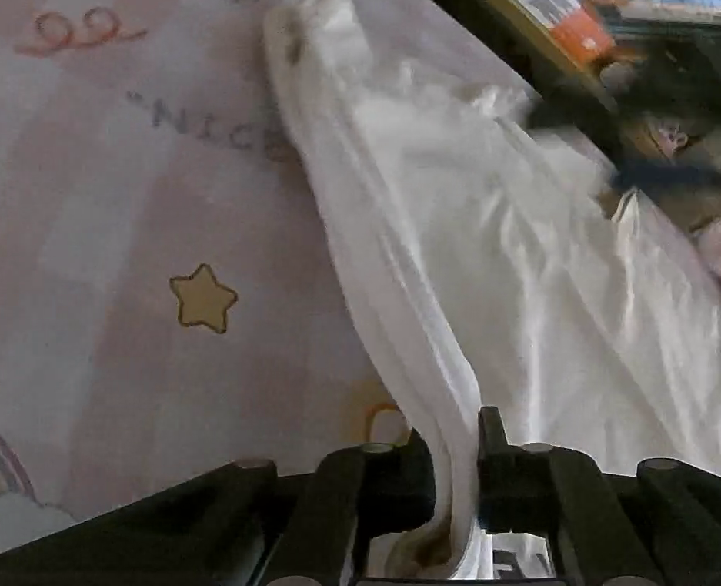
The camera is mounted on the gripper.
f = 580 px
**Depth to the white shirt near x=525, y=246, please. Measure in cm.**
32.1

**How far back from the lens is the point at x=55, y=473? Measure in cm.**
13.4

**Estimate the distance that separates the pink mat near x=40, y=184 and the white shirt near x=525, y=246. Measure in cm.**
25.2

